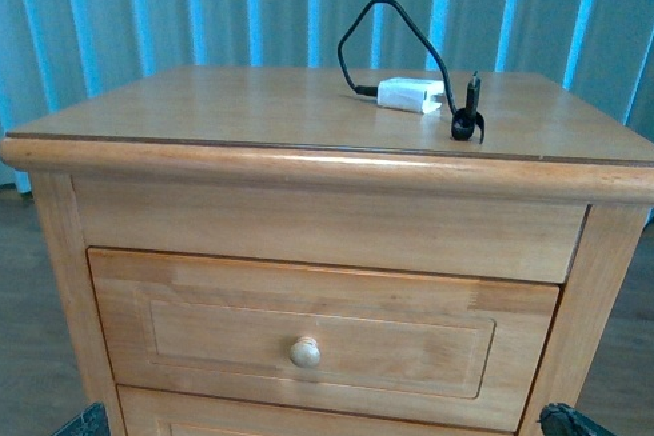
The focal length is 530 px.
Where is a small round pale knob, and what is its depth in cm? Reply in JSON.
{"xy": [304, 354], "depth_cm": 42.9}
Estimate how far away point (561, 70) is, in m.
1.322
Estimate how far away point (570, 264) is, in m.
0.372
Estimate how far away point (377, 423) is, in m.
0.482
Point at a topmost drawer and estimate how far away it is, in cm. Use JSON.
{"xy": [292, 223], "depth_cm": 39.6}
